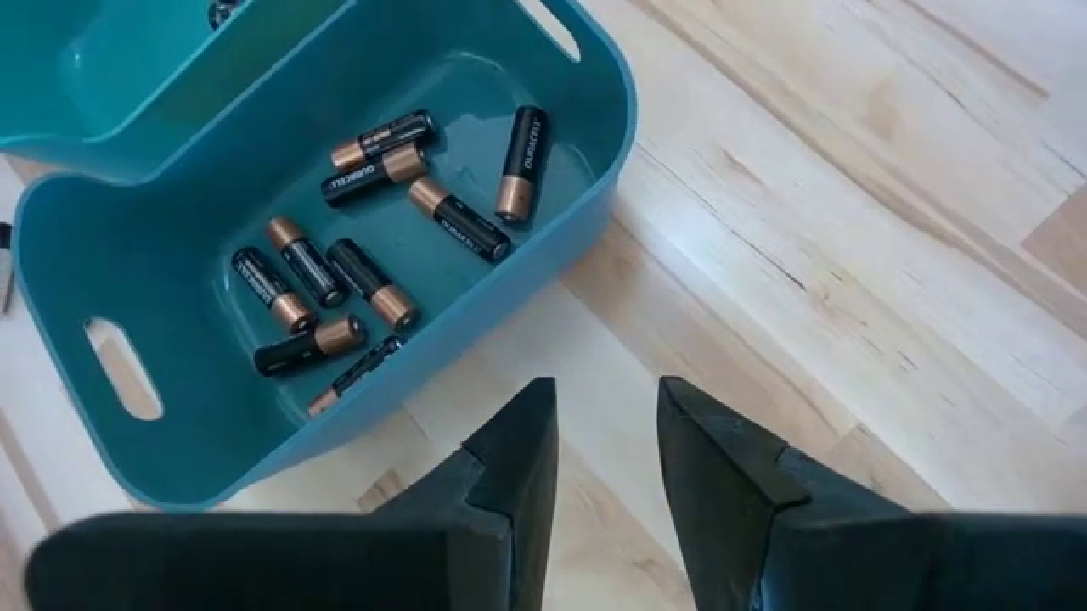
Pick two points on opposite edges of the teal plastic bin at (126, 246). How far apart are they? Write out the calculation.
Physical size ≈ 20.6 cm
Opposite edges: (66, 384), (624, 63)
Apparent size = √((624 − 66)² + (384 − 63)²) = 644 px
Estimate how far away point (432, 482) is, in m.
0.066
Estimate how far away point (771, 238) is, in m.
0.222
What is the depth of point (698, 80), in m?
0.239
